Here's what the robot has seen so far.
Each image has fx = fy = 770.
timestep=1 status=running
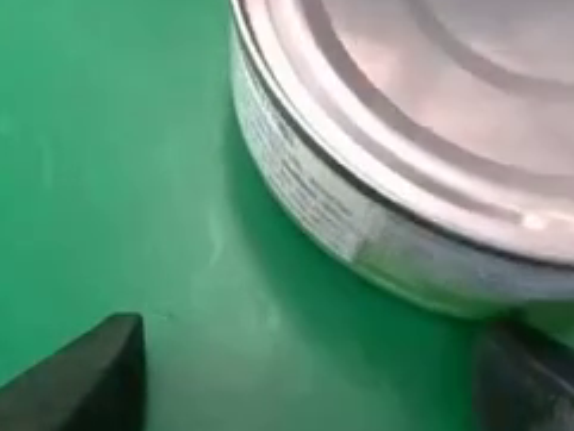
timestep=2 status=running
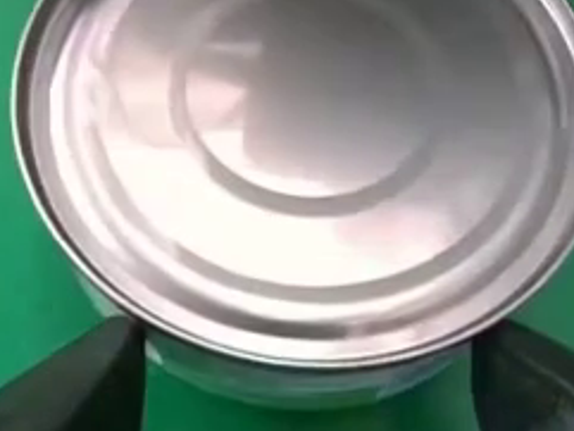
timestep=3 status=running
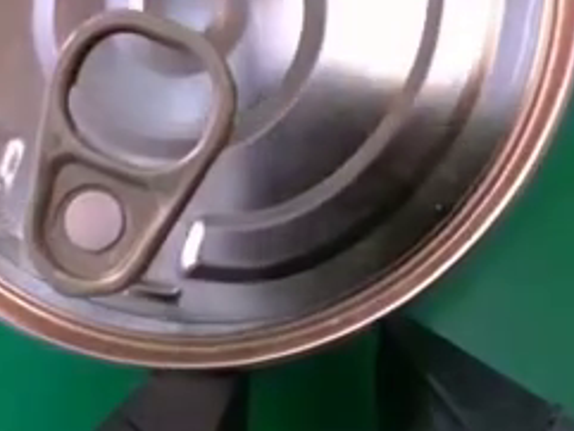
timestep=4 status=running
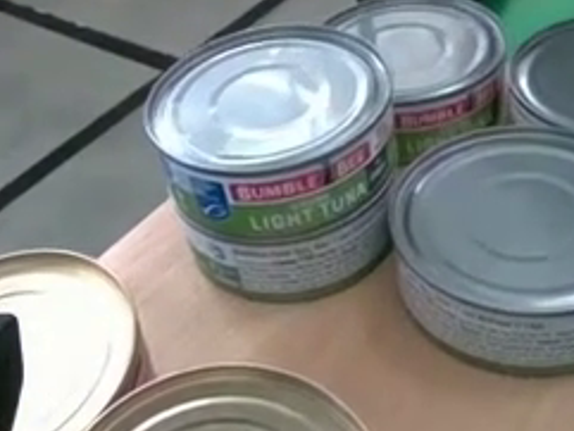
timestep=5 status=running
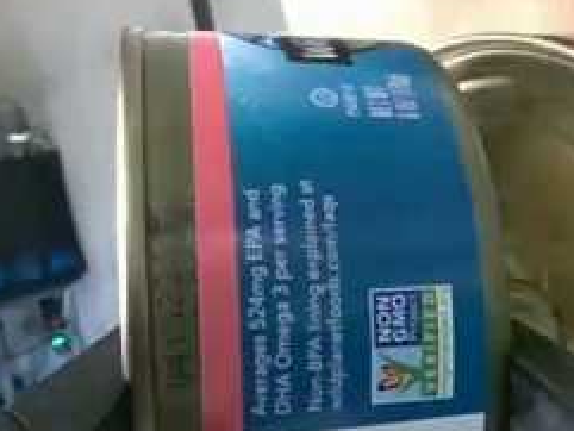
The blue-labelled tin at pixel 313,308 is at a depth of 8.2 cm.
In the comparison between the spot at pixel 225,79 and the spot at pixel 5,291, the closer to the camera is the spot at pixel 225,79.
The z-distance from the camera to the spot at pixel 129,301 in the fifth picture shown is 8.0 cm.
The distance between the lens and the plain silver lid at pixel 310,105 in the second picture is 10.8 cm.
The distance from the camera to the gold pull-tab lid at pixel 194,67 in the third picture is 10.4 cm.
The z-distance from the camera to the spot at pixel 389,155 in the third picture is 10.1 cm.
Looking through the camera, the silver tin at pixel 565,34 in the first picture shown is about 8.9 cm away.
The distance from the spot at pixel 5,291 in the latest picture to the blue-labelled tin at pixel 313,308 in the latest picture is 253.7 cm.
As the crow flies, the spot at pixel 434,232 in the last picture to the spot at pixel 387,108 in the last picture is 1.6 cm.
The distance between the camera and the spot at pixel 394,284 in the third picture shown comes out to 9.8 cm.
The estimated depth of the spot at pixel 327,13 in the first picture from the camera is 8.8 cm.
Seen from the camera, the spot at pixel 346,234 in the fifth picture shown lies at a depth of 8.4 cm.
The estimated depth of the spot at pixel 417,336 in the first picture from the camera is 11.1 cm.
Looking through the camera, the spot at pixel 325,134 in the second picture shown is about 10.7 cm away.
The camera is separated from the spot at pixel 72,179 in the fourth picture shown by 183.5 cm.
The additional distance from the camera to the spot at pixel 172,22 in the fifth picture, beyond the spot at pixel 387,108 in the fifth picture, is 179.3 cm.
